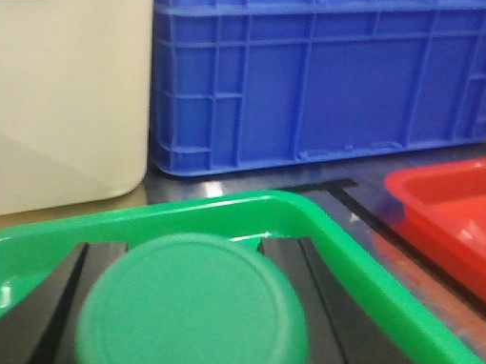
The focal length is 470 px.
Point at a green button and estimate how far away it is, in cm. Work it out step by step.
Location: (192, 320)
Endpoints: (80, 317), (303, 317)
Apparent size = 303 - 80 = 223 px
Physical size ≈ 3.6 cm
Distance = focal length · physical size / apparent size = 470 · 3.6 / 223 = 7.6 cm
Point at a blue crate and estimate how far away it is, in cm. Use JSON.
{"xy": [276, 77], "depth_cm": 45.2}
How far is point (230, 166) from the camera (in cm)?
47.6
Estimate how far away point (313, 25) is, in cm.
43.7
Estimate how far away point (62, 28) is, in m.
0.345
